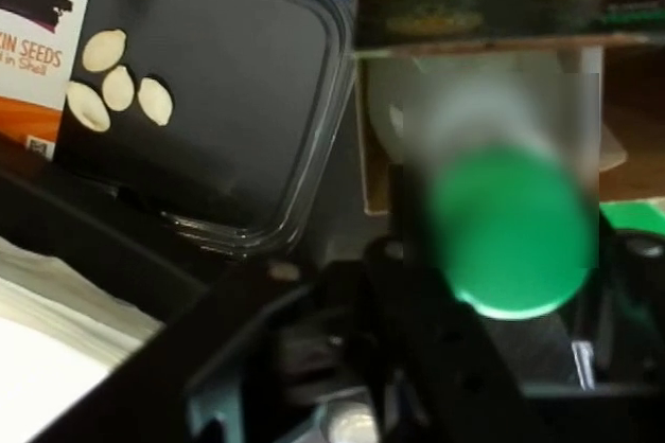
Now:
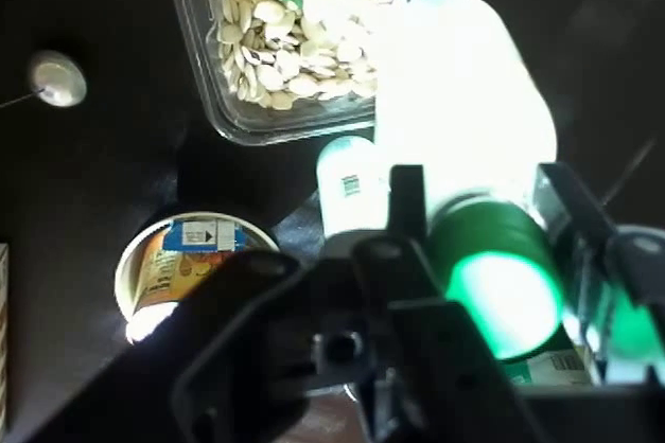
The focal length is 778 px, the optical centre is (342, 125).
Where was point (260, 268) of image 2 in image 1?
on the gripper
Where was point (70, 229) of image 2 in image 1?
out of view
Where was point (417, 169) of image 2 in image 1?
moved
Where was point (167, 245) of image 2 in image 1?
out of view
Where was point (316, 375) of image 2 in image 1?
on the gripper
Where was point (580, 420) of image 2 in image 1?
on the gripper
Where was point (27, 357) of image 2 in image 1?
out of view
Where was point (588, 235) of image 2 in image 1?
on the gripper
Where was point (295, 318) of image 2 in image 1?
on the gripper
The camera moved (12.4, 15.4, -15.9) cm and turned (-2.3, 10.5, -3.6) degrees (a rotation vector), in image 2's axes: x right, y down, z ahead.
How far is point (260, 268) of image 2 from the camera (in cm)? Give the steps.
Same point in image 1: it moves with the camera, so can't triangulate
Depth by eye: about 11.8 cm
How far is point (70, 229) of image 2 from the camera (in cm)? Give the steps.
Same point in image 1: out of view, so can't triangulate
Depth by eye: about 56.6 cm
